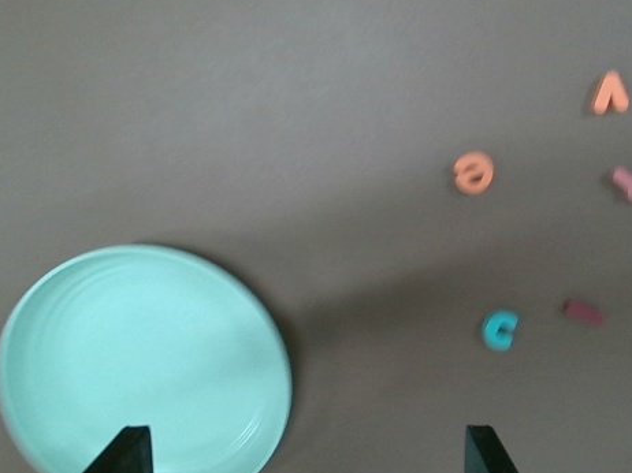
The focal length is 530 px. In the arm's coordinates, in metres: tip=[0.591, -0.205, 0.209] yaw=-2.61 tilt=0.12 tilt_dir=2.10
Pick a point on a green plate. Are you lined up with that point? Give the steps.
Green plate: at (134, 334)
Where the gripper would land: (328, 262)
Error right in the picture ≈ -0.138 m
Error up in the picture ≈ -0.048 m
Picture right, in the arm's axes = (cos(yaw), sin(yaw)) = (cos(-2.61), sin(-2.61)) = (-0.862, -0.507)
Picture up, in the arm's axes = (-sin(yaw), cos(yaw)) = (0.507, -0.862)
Move = error right × picture right + error up × picture up = -0.138 × (-0.862, -0.507) + (-0.048) × (0.507, -0.862) = (0.095, 0.111) m
New position = tip + move = (0.591, -0.205) + (0.095, 0.111) = (0.686, -0.094) m
Length of the move = √(0.095² + 0.111²) = 0.146 m
Lined up (within 0.02 m)? 0.146 ≥ 0.02, so no
